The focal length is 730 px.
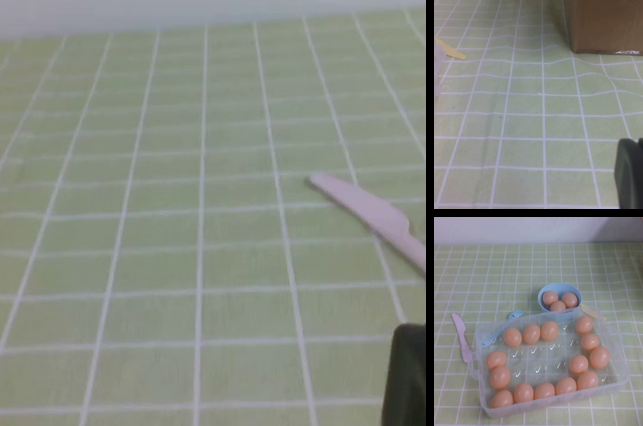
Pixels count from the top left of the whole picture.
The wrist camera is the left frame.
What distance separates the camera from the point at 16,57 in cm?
74.0

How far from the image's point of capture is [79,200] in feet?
1.585

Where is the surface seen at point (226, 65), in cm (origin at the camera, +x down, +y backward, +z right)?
(-13.4, -67.0, 1.2)

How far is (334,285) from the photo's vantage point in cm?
38.6

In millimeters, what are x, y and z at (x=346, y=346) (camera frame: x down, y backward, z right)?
(63, -347, 62)

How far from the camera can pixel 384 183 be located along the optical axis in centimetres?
47.0

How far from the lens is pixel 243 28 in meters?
0.754

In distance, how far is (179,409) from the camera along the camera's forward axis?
32.1cm

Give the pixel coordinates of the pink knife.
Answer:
[425,257]

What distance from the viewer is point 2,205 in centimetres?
48.5

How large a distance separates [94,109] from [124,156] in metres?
0.098

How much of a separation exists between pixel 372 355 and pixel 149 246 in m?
0.149

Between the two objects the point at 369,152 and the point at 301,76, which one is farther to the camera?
the point at 301,76

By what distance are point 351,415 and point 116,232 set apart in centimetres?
19.4

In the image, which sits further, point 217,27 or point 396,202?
point 217,27

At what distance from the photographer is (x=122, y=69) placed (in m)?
0.687

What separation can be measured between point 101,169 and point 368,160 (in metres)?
0.184

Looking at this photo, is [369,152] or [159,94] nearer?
[369,152]
